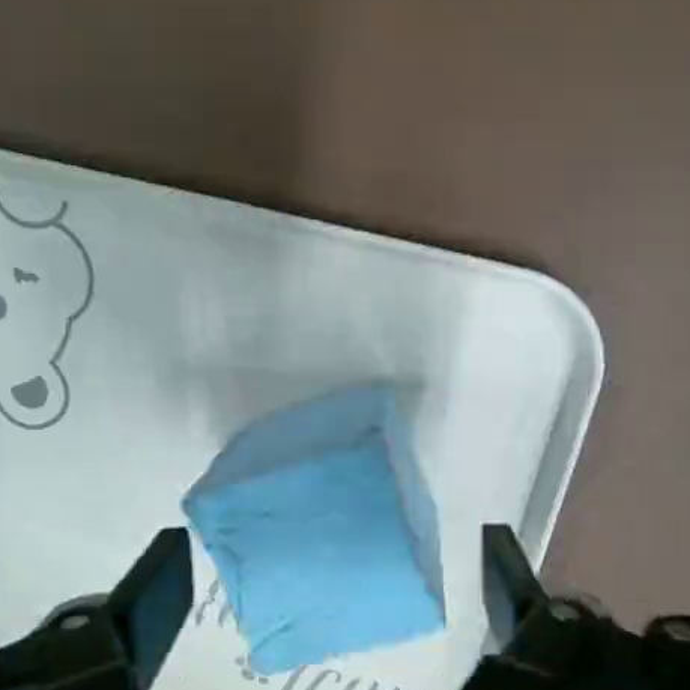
**In which direction and by how much should the end effector translate sideways to align with the blue foam block near 317,522 in inches?**
From here, 0.2 inches to the left.

**From the wrist camera's point of view, how high or low is the blue foam block near 317,522 relative to the gripper's aim in inches?**
Shift 0.4 inches up to line up.

